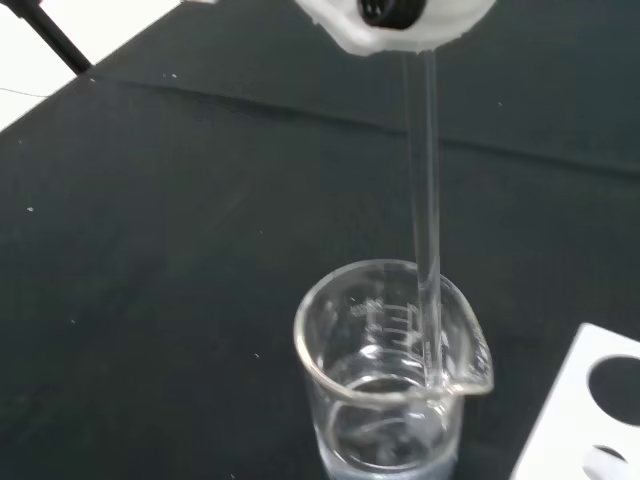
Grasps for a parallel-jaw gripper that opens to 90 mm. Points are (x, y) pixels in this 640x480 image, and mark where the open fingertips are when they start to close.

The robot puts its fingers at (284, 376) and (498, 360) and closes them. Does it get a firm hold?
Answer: Yes

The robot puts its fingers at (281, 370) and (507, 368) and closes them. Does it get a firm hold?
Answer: Yes

